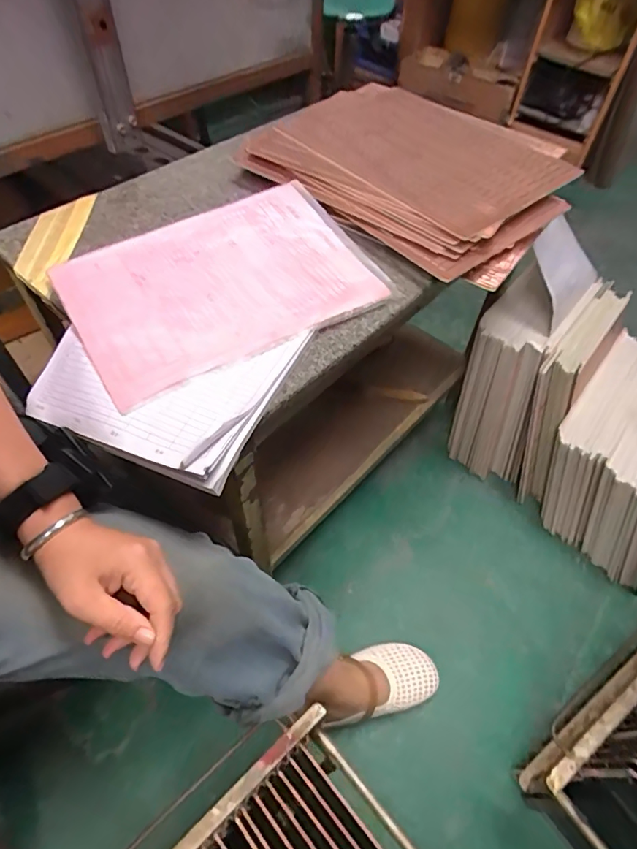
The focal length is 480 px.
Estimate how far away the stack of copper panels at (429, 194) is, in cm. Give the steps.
Opposite edges: (238, 155), (580, 172)
True size ~ 46.0 cm
Apparent size = sqrt((580 - 238)**2 + (172 - 155)**2) = 342 px
Depth = focal length * true size / apparent size = 480 * 46.0 / 342 = 64.6 cm
